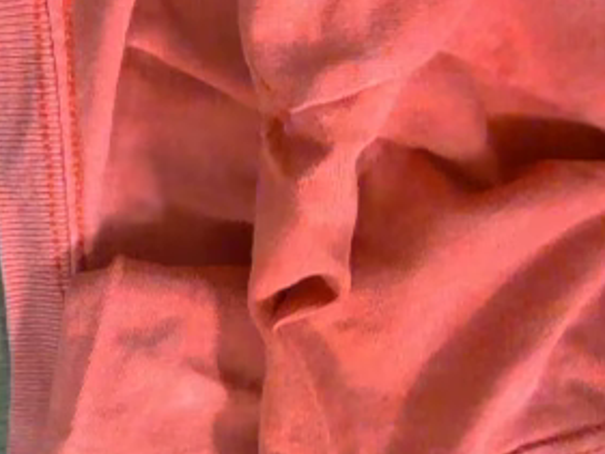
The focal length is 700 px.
Tell me the distance from the viewpoint to the spot at 556,13.

Roughly 160 mm.

400 mm: is the spot at 231,100 farther than that from the camera?

no

Distance from camera to the spot at 496,97: does it exceed 70 mm?

yes

